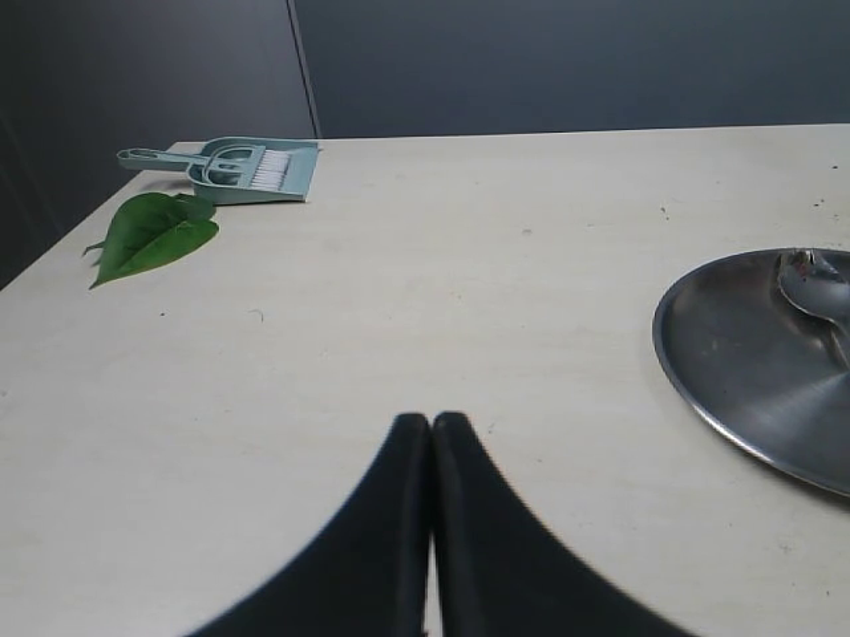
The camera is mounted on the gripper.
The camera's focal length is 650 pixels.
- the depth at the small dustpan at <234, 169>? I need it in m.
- 0.622 m
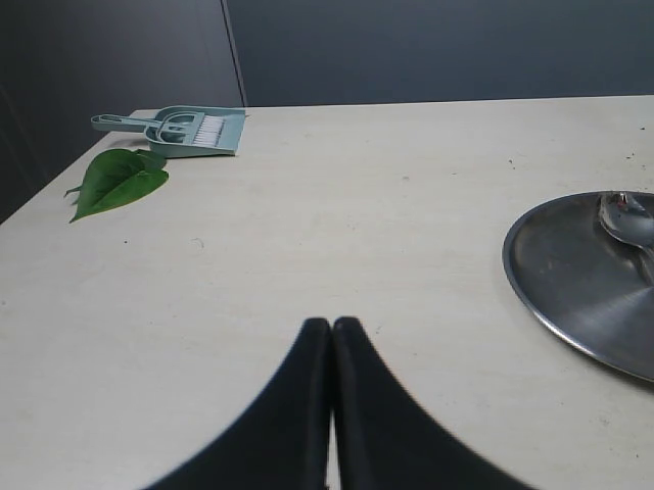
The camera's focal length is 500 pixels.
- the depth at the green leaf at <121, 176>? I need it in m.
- 0.549 m
